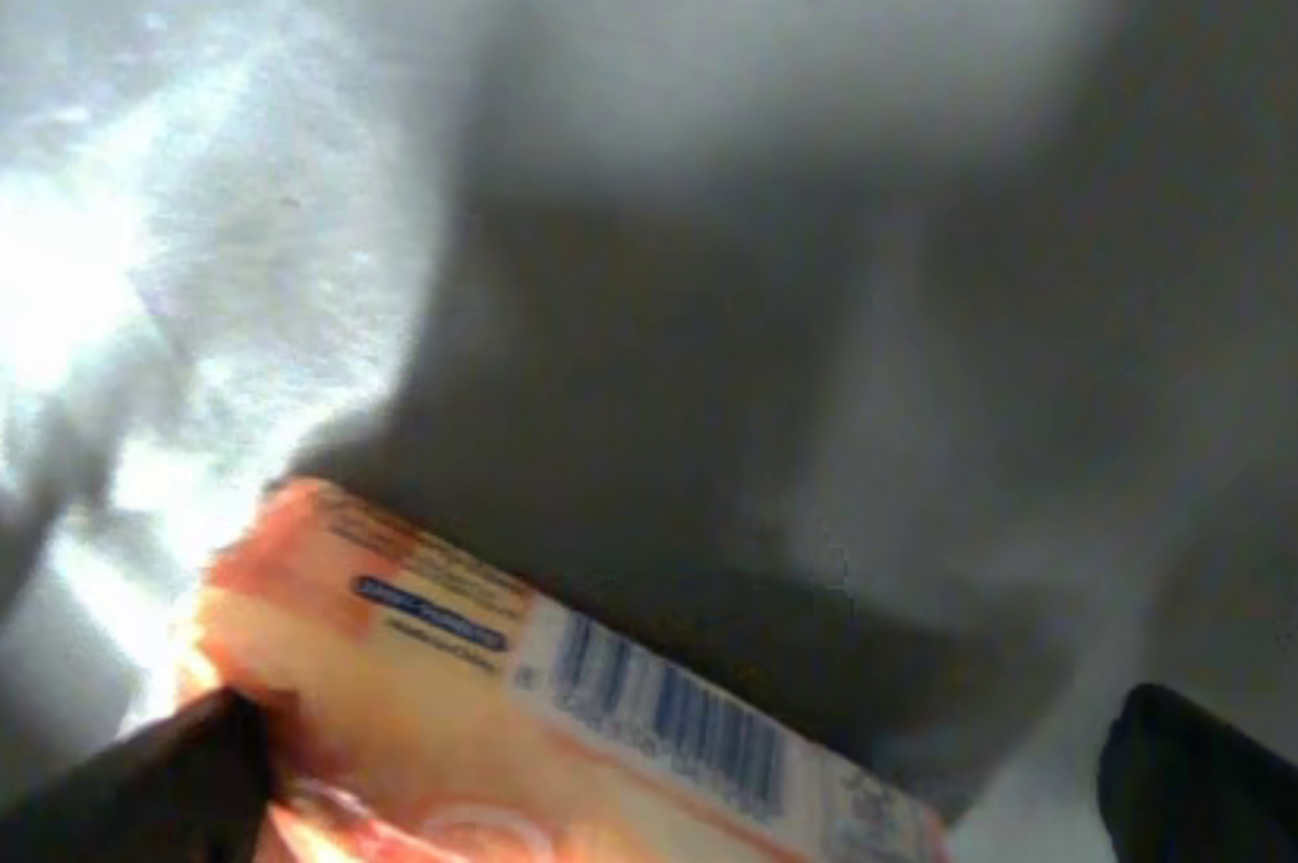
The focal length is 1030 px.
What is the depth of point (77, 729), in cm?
11.3
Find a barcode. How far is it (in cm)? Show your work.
Location: (625, 691)
Endpoints: (558, 656), (781, 780)
Apparent size = sqrt((781 - 558)^2 + (780 - 656)^2) = 255 px
Physical size: about 2.3 cm
Distance from the camera = focal length * physical size / apparent size = 1030 * 2.3 / 255 = 9.3 cm
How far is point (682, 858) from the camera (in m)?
0.083
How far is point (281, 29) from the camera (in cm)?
8.0
